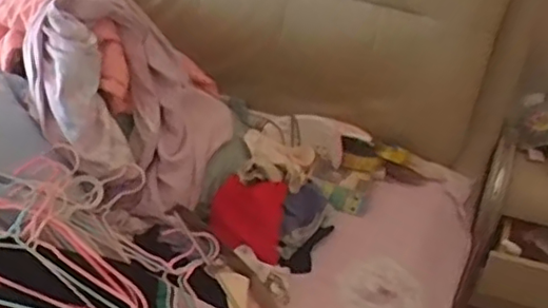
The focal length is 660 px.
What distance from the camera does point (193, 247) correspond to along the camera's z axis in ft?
3.63

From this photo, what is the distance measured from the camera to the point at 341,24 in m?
1.50

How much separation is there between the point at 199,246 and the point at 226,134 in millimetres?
310

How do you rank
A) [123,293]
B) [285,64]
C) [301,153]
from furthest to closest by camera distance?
[285,64], [301,153], [123,293]

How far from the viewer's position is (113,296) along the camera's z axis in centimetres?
99.5

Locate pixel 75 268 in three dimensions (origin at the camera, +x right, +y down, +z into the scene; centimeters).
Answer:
(-30.3, 17.4, 99.2)

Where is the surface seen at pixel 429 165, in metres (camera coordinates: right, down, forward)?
(0.341, 0.026, 1.475)

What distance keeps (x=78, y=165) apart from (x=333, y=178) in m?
0.56

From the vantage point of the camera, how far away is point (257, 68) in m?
1.70

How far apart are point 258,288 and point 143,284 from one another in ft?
0.68

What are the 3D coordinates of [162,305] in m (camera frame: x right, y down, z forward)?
(-0.176, 0.239, 1.029)

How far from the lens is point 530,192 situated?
59.79 inches

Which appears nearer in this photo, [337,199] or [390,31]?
[337,199]

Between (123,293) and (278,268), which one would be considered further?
(278,268)

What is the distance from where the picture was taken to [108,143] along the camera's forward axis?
3.775 feet

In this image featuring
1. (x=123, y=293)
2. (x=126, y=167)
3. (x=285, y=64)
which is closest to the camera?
(x=123, y=293)

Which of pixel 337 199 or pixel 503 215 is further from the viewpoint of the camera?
pixel 503 215

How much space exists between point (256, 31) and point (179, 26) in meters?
0.21

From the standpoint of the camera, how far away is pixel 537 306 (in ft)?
4.95

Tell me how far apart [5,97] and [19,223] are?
29.9 centimetres

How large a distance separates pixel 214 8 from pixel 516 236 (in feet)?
2.80

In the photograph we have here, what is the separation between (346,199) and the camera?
1.34 meters

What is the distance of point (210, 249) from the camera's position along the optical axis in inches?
43.79
